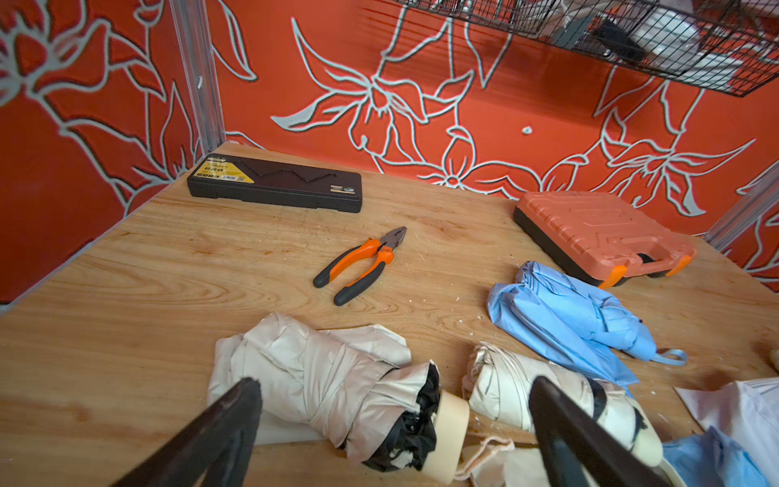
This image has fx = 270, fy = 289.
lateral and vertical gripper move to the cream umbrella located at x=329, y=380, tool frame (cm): 4.7 left, 8.8 down
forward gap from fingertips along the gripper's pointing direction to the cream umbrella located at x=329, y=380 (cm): 7.0
